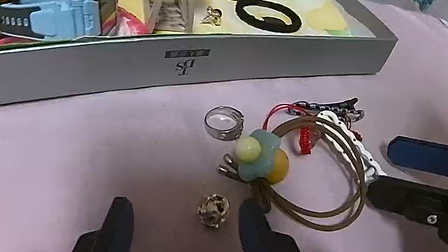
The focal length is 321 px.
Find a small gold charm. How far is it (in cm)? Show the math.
Position in the image: (213, 210)
Endpoints: (204, 225), (221, 195)
Size in pixels = √((221 − 204)² + (225 − 195)²) = 34 px
Physical size ≈ 1.5 cm
Depth = focal length × physical size / size in pixels = 321 × 1.5 / 34 = 14.2 cm
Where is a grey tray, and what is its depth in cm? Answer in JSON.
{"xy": [138, 74], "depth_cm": 16.3}
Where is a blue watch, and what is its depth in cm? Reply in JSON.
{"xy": [56, 10], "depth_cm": 14.9}
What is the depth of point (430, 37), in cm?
35.1
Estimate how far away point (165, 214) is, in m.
0.131
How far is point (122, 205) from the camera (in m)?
0.107
